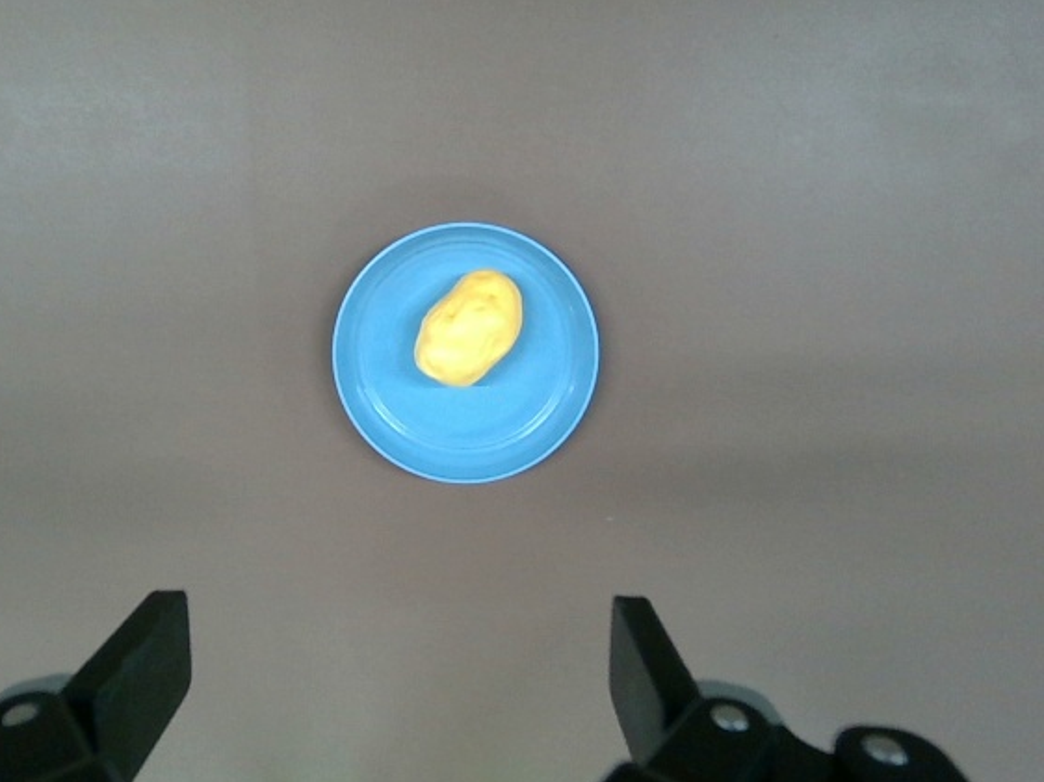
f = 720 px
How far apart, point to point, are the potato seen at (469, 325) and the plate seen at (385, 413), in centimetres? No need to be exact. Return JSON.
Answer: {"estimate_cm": 11}
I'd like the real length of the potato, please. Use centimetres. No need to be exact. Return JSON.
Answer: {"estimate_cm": 9}
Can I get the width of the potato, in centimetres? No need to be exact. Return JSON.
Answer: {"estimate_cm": 6}
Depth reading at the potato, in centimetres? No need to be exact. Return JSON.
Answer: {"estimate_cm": 51}
